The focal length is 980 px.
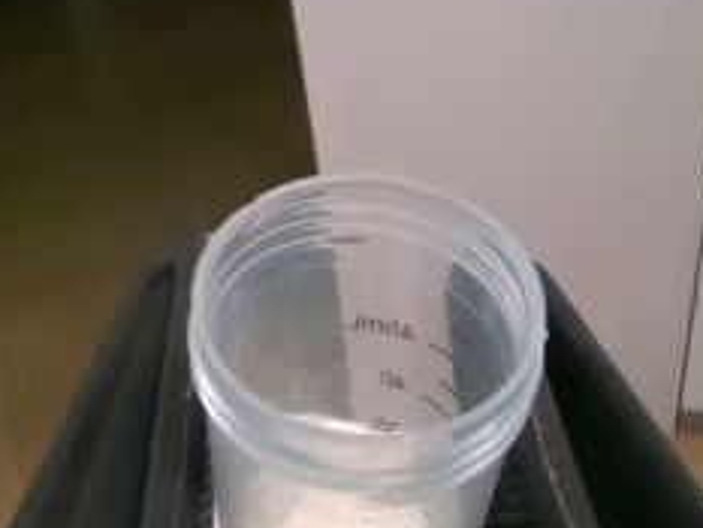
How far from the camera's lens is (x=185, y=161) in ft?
6.812

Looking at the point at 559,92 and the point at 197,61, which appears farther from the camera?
the point at 197,61

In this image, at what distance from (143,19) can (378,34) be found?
1921mm

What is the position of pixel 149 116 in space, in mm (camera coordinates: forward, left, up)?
(2262, 476, 345)

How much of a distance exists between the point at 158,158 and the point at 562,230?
1231 millimetres

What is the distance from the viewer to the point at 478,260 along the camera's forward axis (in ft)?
0.337

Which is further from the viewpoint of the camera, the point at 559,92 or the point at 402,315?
the point at 559,92

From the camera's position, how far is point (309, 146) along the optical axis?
2055mm

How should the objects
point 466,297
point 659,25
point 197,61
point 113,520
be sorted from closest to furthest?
point 113,520, point 466,297, point 659,25, point 197,61

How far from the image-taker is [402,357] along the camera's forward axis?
11.3 centimetres

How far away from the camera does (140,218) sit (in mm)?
1928

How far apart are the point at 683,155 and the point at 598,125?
0.092 meters

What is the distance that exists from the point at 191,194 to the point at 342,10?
1111mm

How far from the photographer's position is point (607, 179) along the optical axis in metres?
1.033

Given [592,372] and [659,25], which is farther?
[659,25]

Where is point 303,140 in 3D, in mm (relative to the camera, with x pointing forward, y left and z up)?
(2080, 107, 260)

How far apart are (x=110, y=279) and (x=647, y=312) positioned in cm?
101.1

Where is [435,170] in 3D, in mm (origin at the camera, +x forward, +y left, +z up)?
(1026, -84, 95)

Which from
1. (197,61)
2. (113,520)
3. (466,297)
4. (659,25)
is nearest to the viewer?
(113,520)

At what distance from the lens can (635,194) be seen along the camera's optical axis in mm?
1043

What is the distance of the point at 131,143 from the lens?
2.169 m

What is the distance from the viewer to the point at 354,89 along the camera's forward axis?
96.5 centimetres
